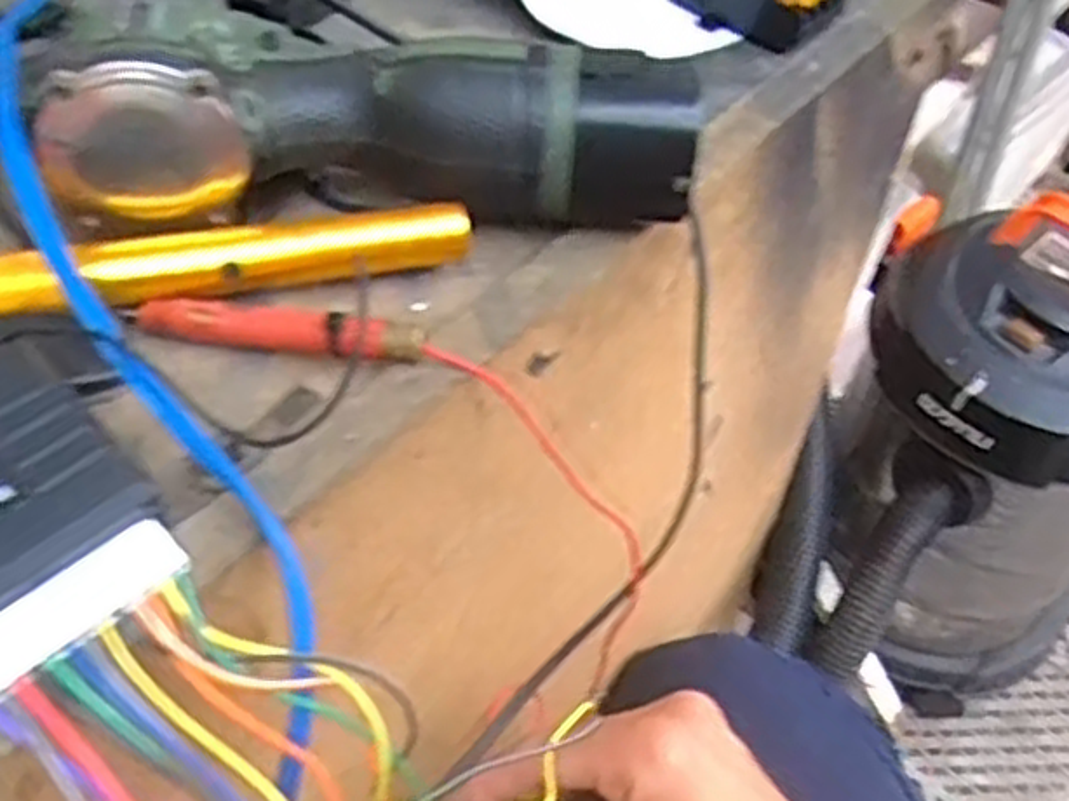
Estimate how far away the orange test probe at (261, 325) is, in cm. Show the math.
Endpoints: (133, 316), (424, 340)
True size ≈ 8.3 cm
Apparent size = sqrt((424 - 133)^2 + (340 - 316)^2) = 292 px
Focal length ≈ 1110 px
Distance from the camera = focal length * true size / apparent size = 1110 * 8.3 / 292 = 31.6 cm
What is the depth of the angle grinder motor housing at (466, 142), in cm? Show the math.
Endpoints: (236, 108), (697, 142)
True size ≈ 14.3 cm
Apparent size = sqrt((697 - 236)^2 + (142 - 108)^2) = 462 px
Distance from the camera = focal length * true size / apparent size = 1110 * 14.3 / 462 = 34.4 cm
